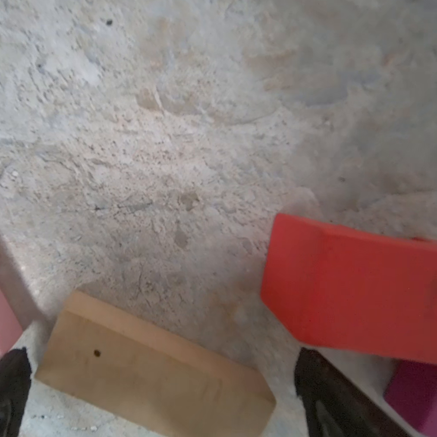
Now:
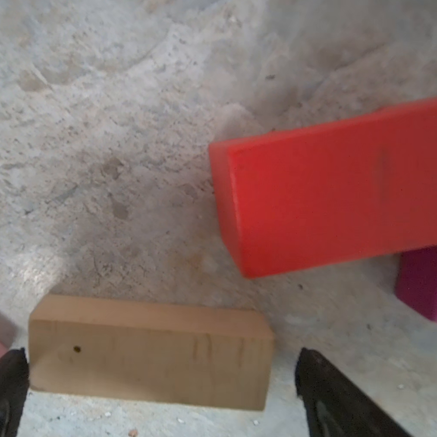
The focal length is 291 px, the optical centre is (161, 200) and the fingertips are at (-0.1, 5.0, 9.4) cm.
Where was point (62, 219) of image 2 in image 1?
[127, 227]
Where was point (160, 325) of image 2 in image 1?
[181, 357]
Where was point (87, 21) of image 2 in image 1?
[214, 74]
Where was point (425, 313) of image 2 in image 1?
[412, 422]
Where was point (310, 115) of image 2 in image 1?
[362, 221]
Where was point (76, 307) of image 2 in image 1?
[107, 313]
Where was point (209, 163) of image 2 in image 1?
[271, 228]
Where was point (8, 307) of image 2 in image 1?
[40, 289]
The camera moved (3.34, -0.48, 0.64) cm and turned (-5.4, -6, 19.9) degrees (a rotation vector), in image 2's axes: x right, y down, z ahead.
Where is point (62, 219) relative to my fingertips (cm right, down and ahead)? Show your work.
In image 1: (127, 227)
Lens distortion: small
Without the rotation = (127, 227) rotated by (5.4, 6, -19.9) degrees = (164, 205)
Shift in x = 164 - 62 = 102 px
Pixels from centre = 164 - 161 = 3 px
Depth = (focal length × move right - pixels from centre × move ahead) / shift = (291 × 3.34 - 3 × 0.64) / 102 = (971.94 - 1.92) / 102 = 970.02 / 102 = 9.5 cm
Right of the camera = (x - centre x) × depth / focal length = (62 - 161) × 9.5 / 291 = -3.2 cm
Down from the camera = (y - centre y) × depth / focal length = (219 - 200) × 9.5 / 291 = 0.6 cm
Offset = (right, down, depth) - fingertips = (-3.2, 0.6, 9.5) - (-0.1, 5.0, 9.4) = (-3.1, -4.4, 0.1) cm
Between the fingers? no
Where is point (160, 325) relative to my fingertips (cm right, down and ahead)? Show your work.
In image 1: (181, 357)
Lens distortion: small
Without the rotation = (181, 357) rotated by (5.4, 6, -19.9) degrees = (257, 306)
Shift in x = 257 - 160 = 97 px
Pixels from centre = 257 - 161 = 96 px
Depth = (focal length × move right - pixels from centre × move ahead) / shift = (291 × 3.34 - 96 × 0.64) / 97 = (971.94 - 61.44) / 97 = 910.5 / 97 = 9.4 cm
Right of the camera ≈ 0.0 cm
Down from the camera ≈ 3.7 cm
Offset = (right, down, depth) - fingertips = (0.0, 3.7, 9.4) - (-0.1, 5.0, 9.4) = (0.1, -1.3, 0.0) cm
Between the fingers? maybe
